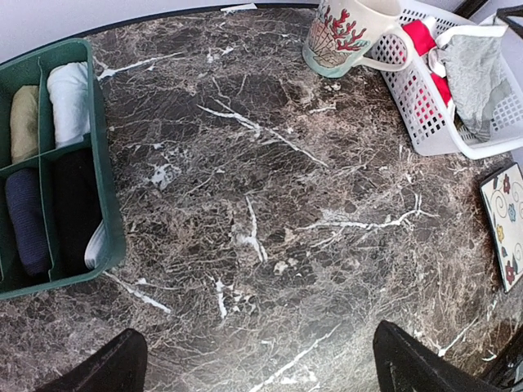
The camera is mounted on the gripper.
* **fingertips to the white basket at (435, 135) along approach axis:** 24.8 cm
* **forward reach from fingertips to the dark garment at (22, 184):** 12.0 cm
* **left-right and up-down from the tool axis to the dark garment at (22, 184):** 21.6 cm left, 1.8 cm up
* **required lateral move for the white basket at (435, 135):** right
